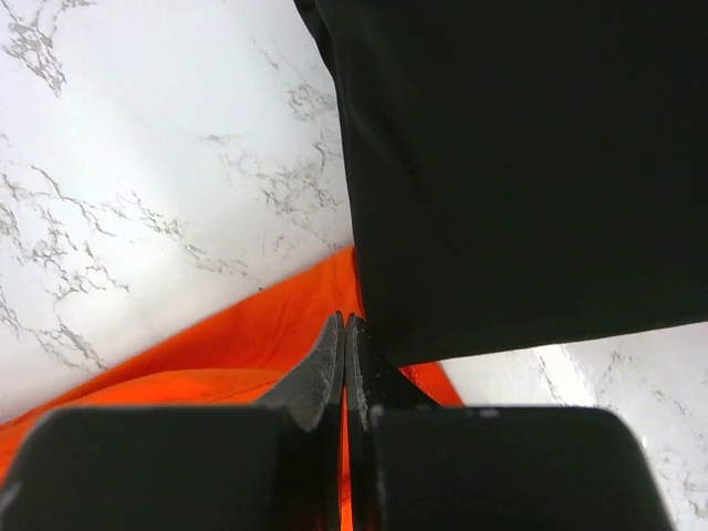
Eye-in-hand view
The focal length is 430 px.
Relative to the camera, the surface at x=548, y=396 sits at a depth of two hundred five millimetres.
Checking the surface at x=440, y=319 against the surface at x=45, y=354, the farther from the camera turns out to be the surface at x=45, y=354.
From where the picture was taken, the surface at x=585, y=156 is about one hundred fifty millimetres away.
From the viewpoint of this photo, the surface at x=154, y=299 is two hundred forty-eight millimetres away.
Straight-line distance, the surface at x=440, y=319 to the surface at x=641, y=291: sixty-eight millimetres.
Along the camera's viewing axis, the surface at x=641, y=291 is one hundred forty-five millimetres out.
